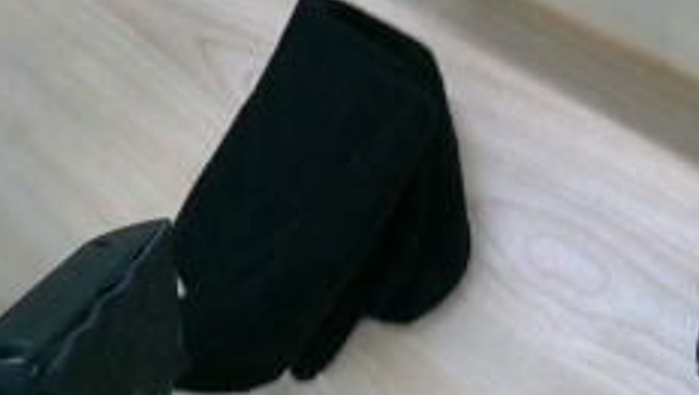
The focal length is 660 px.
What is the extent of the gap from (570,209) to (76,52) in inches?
8.10

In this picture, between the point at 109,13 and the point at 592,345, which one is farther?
the point at 109,13

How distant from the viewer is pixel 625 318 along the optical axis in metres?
0.17

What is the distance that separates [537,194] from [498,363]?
0.05 meters

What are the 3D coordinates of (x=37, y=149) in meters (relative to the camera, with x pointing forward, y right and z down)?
(0.258, -0.120, -0.018)

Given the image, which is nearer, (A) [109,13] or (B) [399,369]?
(B) [399,369]

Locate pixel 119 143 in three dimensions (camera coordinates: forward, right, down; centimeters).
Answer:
(24.7, -8.5, -2.0)

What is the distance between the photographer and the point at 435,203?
18.8 centimetres

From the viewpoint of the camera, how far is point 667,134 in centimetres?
18.4

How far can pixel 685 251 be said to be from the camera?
0.557 feet

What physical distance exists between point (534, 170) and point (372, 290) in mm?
60

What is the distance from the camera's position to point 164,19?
0.27 meters

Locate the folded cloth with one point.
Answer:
(326, 191)

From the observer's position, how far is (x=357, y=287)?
0.610 feet

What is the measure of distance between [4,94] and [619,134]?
0.784ft

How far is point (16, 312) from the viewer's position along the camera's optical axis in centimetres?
7.2

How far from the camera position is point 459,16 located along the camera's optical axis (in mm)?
222

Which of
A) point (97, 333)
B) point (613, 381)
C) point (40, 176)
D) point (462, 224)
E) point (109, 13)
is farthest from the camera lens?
point (109, 13)
